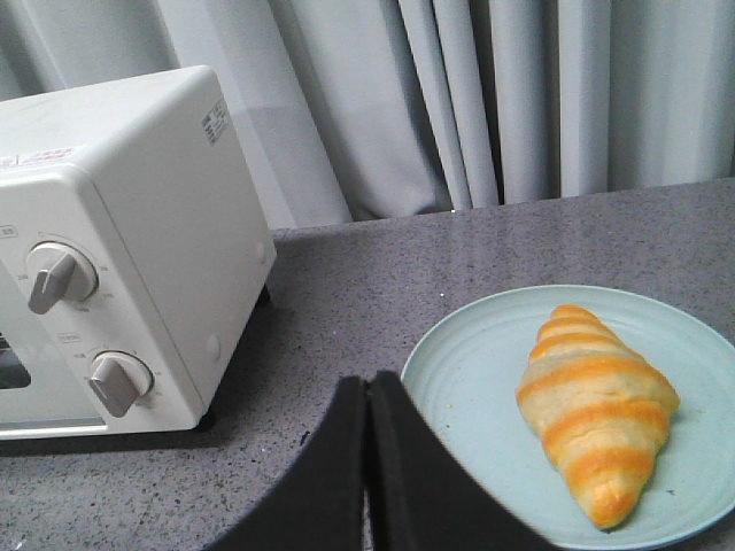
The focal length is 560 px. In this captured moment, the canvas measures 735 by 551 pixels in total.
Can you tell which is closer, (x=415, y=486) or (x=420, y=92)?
(x=415, y=486)

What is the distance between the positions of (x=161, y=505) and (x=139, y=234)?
16.9cm

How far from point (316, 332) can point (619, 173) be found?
359mm

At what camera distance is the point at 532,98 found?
534 mm

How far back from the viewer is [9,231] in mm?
294

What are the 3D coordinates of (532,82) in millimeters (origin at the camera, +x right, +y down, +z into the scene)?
(149, -169, 525)

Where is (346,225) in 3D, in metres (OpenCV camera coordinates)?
(-0.029, -0.042, 0.619)

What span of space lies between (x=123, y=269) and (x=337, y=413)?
0.807 ft

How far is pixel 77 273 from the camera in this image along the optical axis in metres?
0.30

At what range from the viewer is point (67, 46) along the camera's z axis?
56.2 centimetres

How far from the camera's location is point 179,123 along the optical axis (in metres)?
0.37

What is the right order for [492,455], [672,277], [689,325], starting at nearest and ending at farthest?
[492,455] → [689,325] → [672,277]

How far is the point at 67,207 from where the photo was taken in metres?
0.28

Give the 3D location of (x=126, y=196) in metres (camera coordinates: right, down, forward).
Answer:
(-0.134, -0.036, 0.309)

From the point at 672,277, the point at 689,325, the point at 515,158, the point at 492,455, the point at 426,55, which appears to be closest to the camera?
the point at 492,455

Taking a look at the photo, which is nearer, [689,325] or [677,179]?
[689,325]

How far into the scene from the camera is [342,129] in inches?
23.84

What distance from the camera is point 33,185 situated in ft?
0.92

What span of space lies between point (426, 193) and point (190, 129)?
0.30 m

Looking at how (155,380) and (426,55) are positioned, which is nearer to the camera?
(155,380)

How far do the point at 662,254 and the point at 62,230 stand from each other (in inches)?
17.07

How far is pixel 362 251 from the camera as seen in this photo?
1.850 ft

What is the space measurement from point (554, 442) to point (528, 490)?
0.03 m
